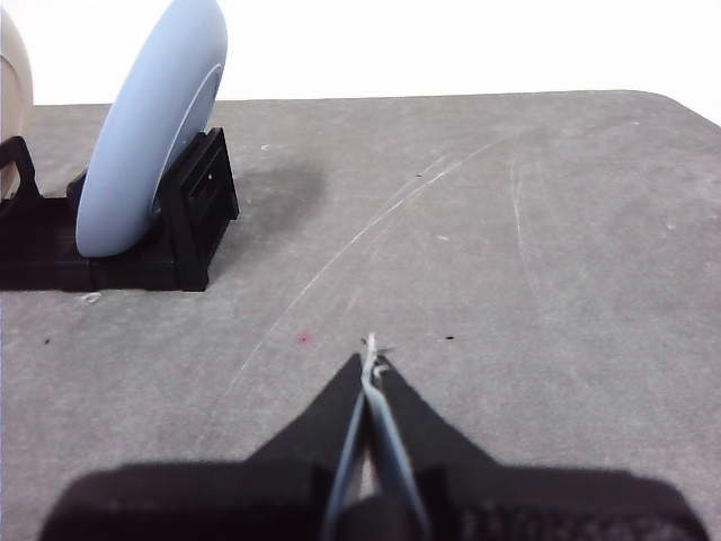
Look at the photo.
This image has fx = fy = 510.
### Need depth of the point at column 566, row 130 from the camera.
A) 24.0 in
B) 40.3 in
A) 24.0 in

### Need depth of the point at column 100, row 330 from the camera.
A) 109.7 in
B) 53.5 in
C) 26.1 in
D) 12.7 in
D) 12.7 in

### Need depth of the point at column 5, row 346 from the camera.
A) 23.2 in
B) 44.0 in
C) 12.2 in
C) 12.2 in

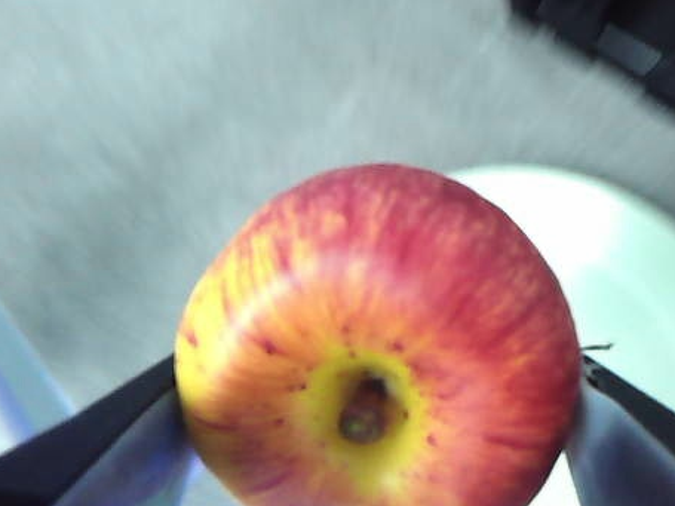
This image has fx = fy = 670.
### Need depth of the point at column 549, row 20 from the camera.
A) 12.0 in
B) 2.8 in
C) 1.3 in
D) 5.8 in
A) 12.0 in

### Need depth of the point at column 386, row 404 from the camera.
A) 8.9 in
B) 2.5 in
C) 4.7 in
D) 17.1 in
C) 4.7 in

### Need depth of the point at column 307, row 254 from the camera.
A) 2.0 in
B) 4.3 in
B) 4.3 in

